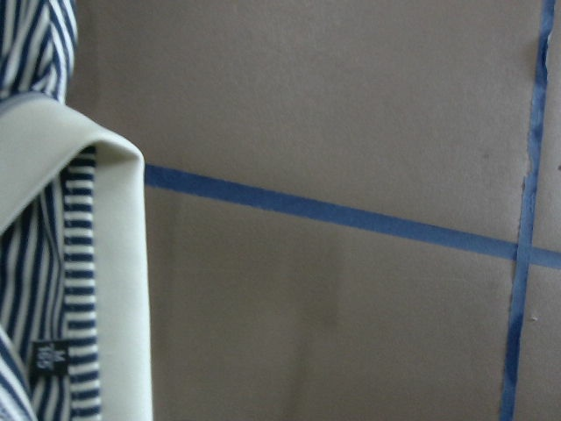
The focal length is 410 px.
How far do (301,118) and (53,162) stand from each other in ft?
0.38

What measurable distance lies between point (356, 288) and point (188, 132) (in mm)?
116

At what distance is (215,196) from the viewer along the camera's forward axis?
19.4 cm

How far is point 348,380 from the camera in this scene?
208mm

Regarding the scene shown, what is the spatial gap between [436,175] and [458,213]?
2.5 cm

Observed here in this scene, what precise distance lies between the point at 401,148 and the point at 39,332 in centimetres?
19.3

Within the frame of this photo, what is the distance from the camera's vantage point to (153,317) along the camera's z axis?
7.24 inches

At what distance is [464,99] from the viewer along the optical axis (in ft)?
0.78

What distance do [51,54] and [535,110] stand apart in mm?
268

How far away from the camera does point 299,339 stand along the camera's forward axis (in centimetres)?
20.2

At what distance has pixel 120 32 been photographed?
0.19 metres

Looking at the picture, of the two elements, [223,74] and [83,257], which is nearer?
[83,257]

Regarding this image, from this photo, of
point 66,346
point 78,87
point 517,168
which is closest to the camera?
point 66,346

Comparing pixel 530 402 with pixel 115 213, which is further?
pixel 530 402

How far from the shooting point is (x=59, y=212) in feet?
0.53

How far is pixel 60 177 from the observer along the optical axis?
16.0cm

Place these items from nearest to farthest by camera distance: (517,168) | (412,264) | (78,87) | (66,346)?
1. (66,346)
2. (78,87)
3. (412,264)
4. (517,168)

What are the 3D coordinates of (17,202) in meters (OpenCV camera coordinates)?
(-0.096, -0.003, 0.148)

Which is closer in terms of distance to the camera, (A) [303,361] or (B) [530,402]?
(A) [303,361]

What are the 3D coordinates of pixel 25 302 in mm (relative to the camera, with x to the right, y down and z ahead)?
(-100, 36, 158)

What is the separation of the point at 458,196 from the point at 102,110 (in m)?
0.19

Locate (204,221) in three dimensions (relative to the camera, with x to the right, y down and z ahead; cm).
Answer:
(-3.7, 0.6, 19.2)

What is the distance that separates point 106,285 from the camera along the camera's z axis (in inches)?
6.46
